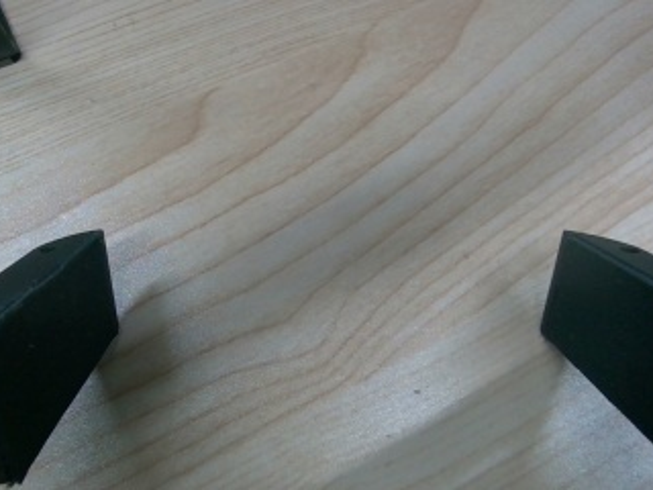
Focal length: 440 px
Input: Which of the spot at (390,333) or the spot at (562,168) is the shorter distance from the camera?
Output: The spot at (390,333)
Input: What is the depth value of the spot at (311,221)? Measure in centimetres. Spell it out.
Output: Fourteen centimetres
Input: Need depth of the spot at (347,201) from the camera. Measure in centimetres. Spell it out.
Output: Fifteen centimetres
Input: What's the camera depth reading for the spot at (345,362)? Measure in centimetres. Spell it out.
Output: Thirteen centimetres
Input: I need to know: is the spot at (460,113) over 30 centimetres from the camera? Write 1 for yes and 0 for no.
Output: 0
